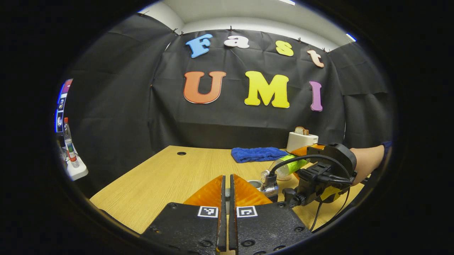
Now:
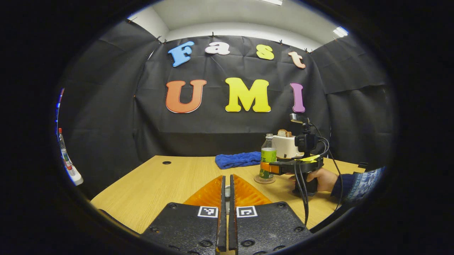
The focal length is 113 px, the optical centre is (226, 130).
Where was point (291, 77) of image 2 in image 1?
[310, 75]
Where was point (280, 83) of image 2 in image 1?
[300, 80]
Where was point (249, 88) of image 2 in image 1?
[269, 83]
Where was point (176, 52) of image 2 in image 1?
[194, 44]
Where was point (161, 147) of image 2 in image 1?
[176, 137]
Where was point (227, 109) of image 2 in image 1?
[246, 102]
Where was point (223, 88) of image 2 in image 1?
[243, 81]
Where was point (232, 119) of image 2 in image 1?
[250, 112]
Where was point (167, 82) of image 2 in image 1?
[185, 72]
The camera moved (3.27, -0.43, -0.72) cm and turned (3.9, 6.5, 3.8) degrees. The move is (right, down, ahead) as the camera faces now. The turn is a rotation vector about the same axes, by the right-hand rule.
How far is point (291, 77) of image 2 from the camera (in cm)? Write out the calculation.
Same point in image 1: (310, 75)
Lens distortion: too large to triangulate
Estimated depth ≈ 80.3 cm
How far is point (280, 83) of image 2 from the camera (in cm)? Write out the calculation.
Same point in image 1: (300, 80)
Lens distortion: too large to triangulate
Estimated depth ≈ 79.4 cm
